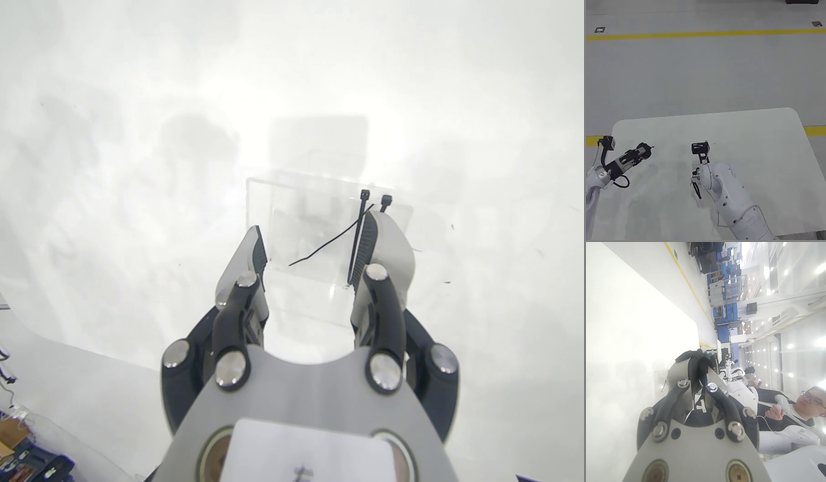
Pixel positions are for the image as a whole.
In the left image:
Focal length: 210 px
1. I want to know how far the spot at (115, 53) is from the camera. (in centimeters) Return JSON.
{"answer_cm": 14.9}
2. Looking at this photo, is the spot at (168, 398) or the spot at (487, 30) farther from where the picture was taken? Return JSON.
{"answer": "spot at (487, 30)"}
3. Which of these two is further from the camera: the spot at (268, 428), the spot at (135, 19)? Return JSON.
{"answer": "spot at (135, 19)"}
4. Depth estimate for the spot at (372, 14), please. (in centimeters) Return JSON.
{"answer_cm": 11.4}
